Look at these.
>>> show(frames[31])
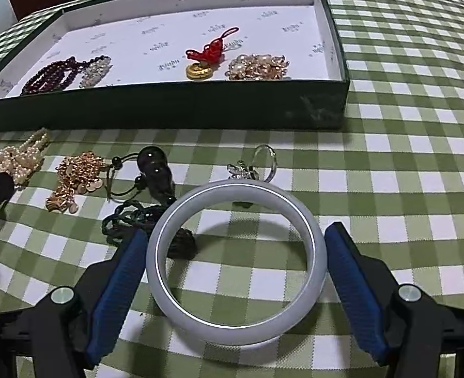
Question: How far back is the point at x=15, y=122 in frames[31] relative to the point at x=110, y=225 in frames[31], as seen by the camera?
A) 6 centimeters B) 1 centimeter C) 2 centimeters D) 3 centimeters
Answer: A

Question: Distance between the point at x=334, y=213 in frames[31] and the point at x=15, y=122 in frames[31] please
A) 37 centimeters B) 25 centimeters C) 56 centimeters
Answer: B

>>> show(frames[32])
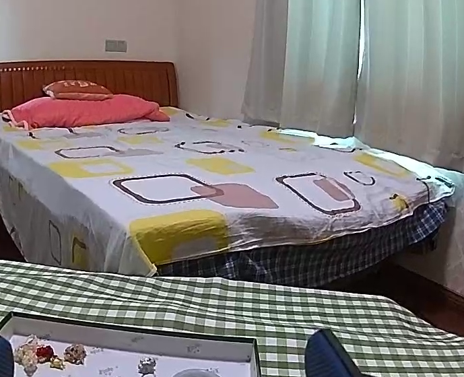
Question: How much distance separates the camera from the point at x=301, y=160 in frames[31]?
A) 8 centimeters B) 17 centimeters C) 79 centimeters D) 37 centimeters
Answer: B

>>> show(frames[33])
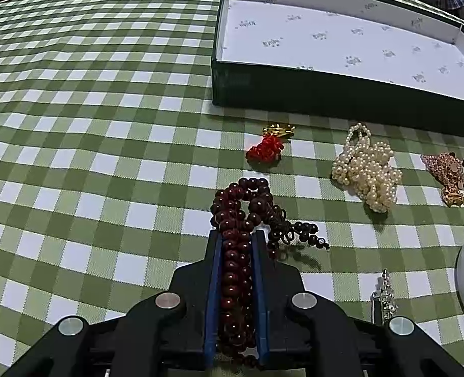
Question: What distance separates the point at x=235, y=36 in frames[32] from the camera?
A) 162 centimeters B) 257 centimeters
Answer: B

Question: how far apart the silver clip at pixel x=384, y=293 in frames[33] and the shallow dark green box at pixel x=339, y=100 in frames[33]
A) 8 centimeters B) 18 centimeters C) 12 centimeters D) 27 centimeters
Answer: C

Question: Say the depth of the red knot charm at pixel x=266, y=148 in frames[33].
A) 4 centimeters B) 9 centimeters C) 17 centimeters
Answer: C

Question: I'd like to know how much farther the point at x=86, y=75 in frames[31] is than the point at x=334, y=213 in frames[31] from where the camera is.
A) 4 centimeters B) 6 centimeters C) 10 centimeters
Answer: C

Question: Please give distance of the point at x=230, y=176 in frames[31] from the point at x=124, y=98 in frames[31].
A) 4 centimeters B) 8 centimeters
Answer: B

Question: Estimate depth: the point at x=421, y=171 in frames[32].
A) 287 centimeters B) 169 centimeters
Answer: B

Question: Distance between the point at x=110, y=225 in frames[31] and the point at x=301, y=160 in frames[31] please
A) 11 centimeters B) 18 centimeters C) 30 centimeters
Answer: A

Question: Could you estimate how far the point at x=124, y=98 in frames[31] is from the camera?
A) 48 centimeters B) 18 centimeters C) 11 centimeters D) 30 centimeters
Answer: B

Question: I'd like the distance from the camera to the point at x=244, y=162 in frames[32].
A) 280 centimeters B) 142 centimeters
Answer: B

